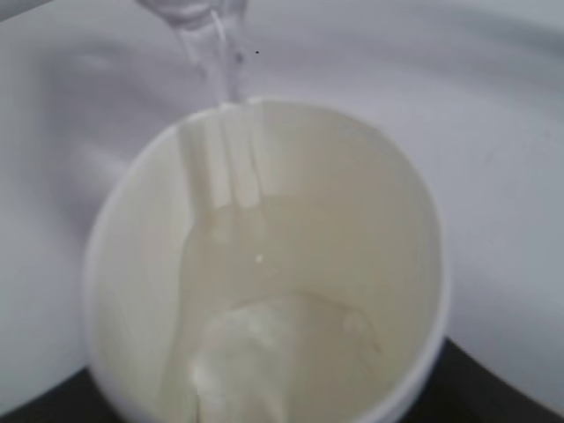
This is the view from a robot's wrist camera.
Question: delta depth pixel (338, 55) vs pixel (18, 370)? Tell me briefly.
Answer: Depth difference is 15.8 centimetres.

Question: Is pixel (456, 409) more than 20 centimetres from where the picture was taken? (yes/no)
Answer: No

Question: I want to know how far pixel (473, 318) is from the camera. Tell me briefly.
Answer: Roughly 20.7 centimetres from the viewpoint.

